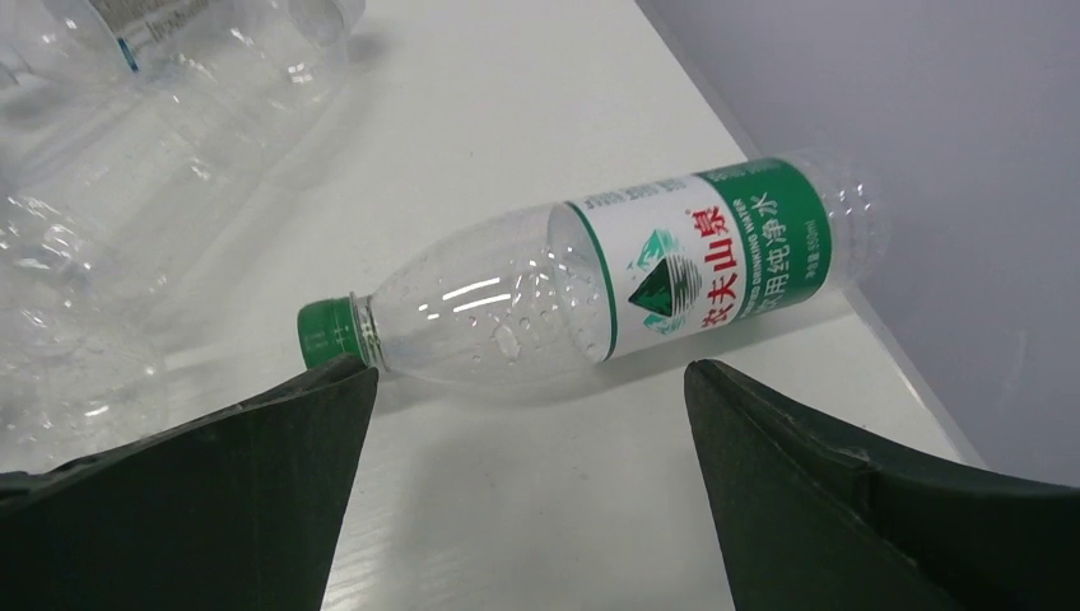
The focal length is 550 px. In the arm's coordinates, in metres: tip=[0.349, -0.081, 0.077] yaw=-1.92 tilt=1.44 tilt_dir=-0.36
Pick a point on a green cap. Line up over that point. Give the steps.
Green cap: at (324, 318)
Spot straight below the gripper: (514, 450)
Error right in the picture ≈ -0.065 m
Error up in the picture ≈ 0.027 m
Picture right, in the arm's axes = (cos(yaw), sin(yaw)) = (cos(-1.92), sin(-1.92)) = (-0.342, -0.940)
Picture up, in the arm's axes = (-sin(yaw), cos(yaw)) = (0.940, -0.342)
Move = error right · picture right + error up · picture up = -0.065 · (-0.342, -0.940) + 0.027 · (0.940, -0.342) = (0.048, 0.052) m
New position = tip + move = (0.349, -0.081) + (0.048, 0.052) = (0.397, -0.029) m
Distance to move = √(0.048² + 0.052²) = 0.071 m
Lined up before the move (within 0.02 m)? 0.071 ≥ 0.02, so no
